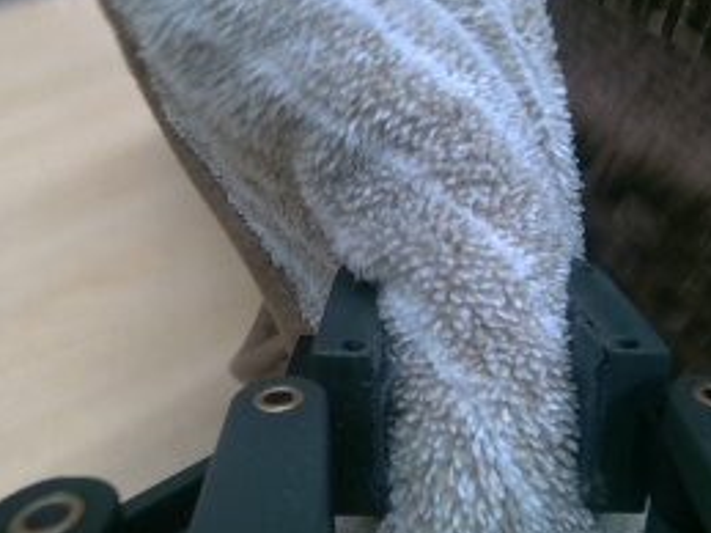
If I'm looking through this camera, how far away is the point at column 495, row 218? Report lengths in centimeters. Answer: Roughly 8.3 cm
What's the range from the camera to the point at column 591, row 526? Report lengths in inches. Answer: Roughly 3.0 in
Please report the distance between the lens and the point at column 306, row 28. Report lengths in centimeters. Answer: Roughly 8.9 cm
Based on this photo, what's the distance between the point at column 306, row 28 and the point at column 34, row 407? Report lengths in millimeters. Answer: Roughly 165 mm
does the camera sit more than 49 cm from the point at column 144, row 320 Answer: No
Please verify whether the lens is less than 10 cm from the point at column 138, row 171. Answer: No
